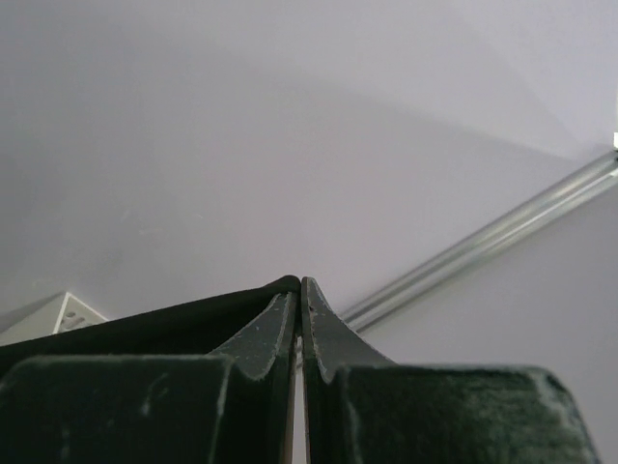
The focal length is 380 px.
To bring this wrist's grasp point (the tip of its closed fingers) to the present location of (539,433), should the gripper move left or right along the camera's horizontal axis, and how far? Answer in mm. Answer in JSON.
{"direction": "right", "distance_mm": 22}

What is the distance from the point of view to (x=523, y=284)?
1.901 feet

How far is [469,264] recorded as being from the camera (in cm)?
54.5

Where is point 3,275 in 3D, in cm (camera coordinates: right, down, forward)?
(-31.1, 4.1, 38.0)

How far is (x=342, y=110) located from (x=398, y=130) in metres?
0.07

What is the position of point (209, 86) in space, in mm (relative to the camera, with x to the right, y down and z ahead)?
(-92, -137, 346)

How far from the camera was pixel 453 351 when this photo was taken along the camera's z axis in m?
0.60

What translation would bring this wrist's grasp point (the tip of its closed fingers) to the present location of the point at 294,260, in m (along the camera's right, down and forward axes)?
(-0.014, 0.012, 0.331)

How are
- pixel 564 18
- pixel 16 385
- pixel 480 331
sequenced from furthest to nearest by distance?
pixel 480 331
pixel 564 18
pixel 16 385

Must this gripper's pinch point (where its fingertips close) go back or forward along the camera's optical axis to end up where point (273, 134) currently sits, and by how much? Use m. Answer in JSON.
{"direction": "forward", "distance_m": 0.239}

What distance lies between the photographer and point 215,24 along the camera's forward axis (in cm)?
32.2

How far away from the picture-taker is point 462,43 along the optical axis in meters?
0.40

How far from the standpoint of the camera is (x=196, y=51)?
0.33m

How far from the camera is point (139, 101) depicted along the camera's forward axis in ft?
1.10

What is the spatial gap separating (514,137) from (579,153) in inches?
5.14

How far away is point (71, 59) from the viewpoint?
305 mm

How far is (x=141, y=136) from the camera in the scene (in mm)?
351

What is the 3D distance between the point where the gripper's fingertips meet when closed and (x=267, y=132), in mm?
269

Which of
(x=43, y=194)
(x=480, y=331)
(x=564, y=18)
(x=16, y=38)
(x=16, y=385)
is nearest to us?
(x=16, y=385)

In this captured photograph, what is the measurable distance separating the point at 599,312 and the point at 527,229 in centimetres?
21.5

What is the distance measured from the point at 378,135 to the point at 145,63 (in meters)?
0.24

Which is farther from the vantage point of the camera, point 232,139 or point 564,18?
point 564,18

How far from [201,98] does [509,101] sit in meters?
0.36

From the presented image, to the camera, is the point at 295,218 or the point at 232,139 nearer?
the point at 232,139

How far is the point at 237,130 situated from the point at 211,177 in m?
0.06

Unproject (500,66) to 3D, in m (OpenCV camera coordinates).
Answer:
(0.219, -0.192, 0.427)

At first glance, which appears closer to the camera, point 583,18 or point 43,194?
point 43,194
